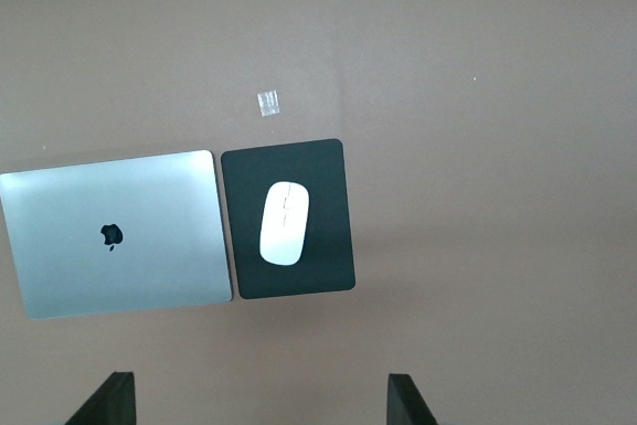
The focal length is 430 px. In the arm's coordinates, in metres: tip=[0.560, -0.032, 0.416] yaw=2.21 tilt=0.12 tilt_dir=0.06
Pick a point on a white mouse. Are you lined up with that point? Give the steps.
White mouse: at (284, 220)
Spot straight below the gripper: (301, 210)
Offset right in the image ≈ -0.024 m
Offset up in the image ≈ -0.012 m
Image right, in the arm's axes = (cos(yaw), sin(yaw)) = (cos(2.21), sin(2.21)) = (-0.597, 0.803)
Image up, in the arm's axes = (-sin(yaw), cos(yaw)) = (-0.803, -0.597)
Move = offset right · image right + offset up · image up = -0.024 · (-0.597, 0.803) + (-0.012) · (-0.803, -0.597) = (0.024, -0.012) m
Goal = tip + move = (0.560, -0.032) + (0.024, -0.012) = (0.584, -0.044) m
Distance to move = √(0.024² + (-0.012)²) = 0.027 m
Lined up (within 0.02 m)? 0.027 ≥ 0.02, so no
